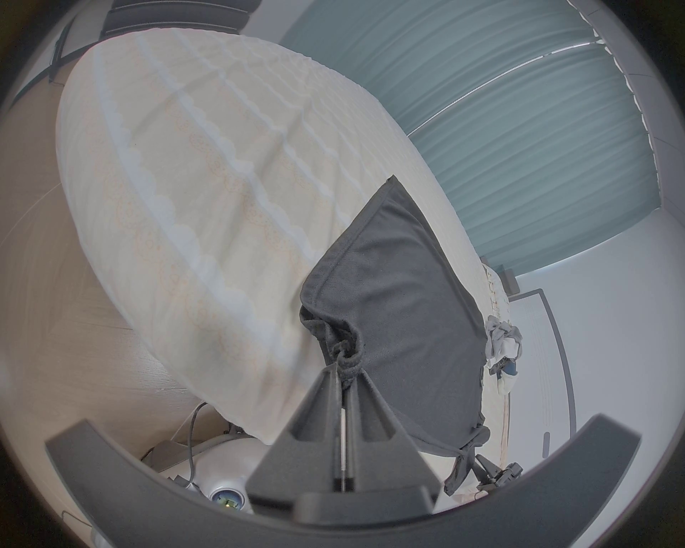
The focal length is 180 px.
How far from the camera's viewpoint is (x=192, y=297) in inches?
3.53

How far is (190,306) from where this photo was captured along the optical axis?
8.8 cm

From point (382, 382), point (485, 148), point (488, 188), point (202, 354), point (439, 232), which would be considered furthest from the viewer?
point (488, 188)

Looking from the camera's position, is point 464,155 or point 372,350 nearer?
point 372,350

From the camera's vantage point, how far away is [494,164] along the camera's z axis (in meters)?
1.11

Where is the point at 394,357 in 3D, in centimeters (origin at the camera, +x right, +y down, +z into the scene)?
(5.4, 8.6, 17.8)

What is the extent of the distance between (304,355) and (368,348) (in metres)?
0.06

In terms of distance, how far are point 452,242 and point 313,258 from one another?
0.60 metres

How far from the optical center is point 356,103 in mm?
486

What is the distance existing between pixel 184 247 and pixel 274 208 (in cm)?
7.9

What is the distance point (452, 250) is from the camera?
54.2cm

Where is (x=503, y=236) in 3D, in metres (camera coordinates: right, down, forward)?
(1.551, -0.365, 1.413)

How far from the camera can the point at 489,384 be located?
0.50 meters

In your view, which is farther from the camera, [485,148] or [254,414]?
[485,148]

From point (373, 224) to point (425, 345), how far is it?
0.574 ft

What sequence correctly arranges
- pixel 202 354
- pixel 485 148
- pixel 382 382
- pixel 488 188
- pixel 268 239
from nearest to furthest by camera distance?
pixel 202 354, pixel 268 239, pixel 382 382, pixel 485 148, pixel 488 188

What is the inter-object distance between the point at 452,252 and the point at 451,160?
127.7 cm

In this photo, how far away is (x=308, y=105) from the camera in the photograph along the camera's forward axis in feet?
0.81

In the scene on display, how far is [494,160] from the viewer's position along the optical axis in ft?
3.56

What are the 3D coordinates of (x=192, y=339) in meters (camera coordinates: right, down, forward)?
(-0.086, 0.037, 0.086)

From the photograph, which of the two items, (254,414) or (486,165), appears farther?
(486,165)

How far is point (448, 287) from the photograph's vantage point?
352 mm

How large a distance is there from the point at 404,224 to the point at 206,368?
0.31 metres
